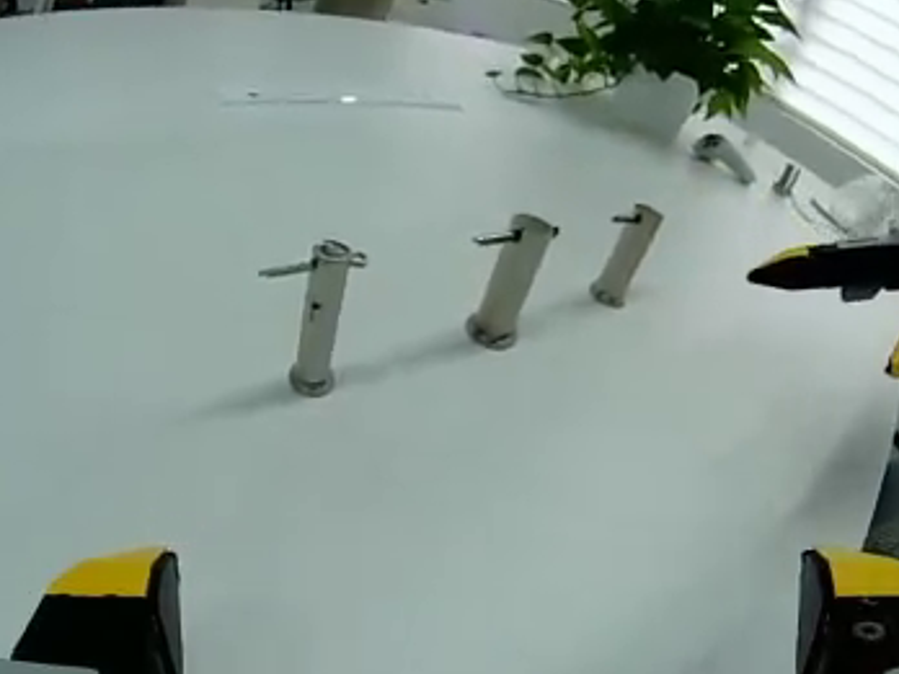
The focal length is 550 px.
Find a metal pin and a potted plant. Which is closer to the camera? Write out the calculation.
Metal pin: at (641, 225), depth: about 31.9 cm
Potted plant: at (665, 19), depth: about 74.0 cm
Depths: 31.9 < 74.0
Closer: metal pin
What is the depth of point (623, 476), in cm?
22.7
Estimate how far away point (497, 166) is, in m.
0.489
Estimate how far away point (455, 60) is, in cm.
89.2
